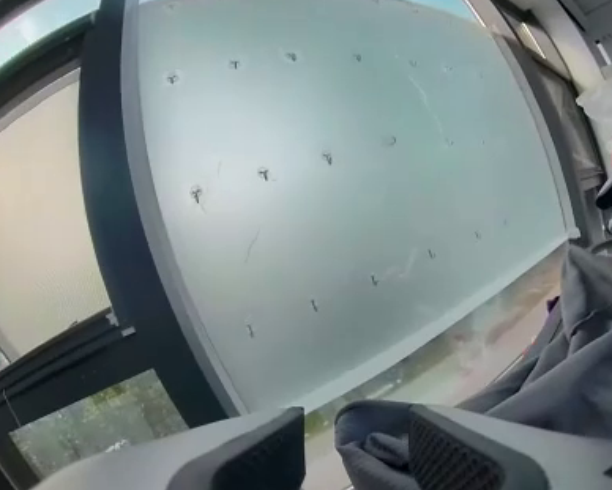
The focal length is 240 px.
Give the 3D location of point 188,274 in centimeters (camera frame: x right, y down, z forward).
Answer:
(-24.4, 5.5, 48.4)

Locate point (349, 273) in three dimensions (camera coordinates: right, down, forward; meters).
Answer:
(0.100, 0.065, 0.546)

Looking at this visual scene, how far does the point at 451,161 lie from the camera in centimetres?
65.3

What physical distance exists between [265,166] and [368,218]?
0.871 ft

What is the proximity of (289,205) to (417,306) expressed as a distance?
0.41 m

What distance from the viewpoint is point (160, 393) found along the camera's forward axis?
43.6 cm

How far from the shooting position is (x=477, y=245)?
2.092ft

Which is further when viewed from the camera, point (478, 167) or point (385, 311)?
point (478, 167)

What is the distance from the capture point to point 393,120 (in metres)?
0.62

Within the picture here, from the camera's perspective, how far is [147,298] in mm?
366

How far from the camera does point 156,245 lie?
435mm

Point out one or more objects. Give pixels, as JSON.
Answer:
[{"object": "large frosted window", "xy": [325, 158]}]

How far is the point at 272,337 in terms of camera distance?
49.6 cm

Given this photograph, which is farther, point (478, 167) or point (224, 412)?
point (478, 167)

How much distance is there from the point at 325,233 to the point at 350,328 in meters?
0.23

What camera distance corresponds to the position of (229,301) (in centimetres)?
49.1

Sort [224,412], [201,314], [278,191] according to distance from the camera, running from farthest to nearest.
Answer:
[278,191] → [201,314] → [224,412]

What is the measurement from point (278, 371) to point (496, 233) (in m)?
0.81
